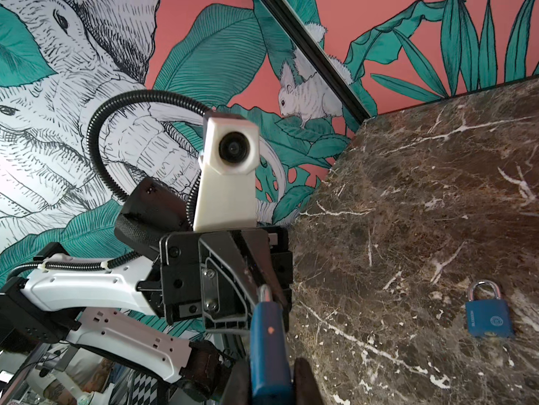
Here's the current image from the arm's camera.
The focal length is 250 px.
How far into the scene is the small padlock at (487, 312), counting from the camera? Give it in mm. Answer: 277mm.
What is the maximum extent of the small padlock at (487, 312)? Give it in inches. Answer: 2.5in.
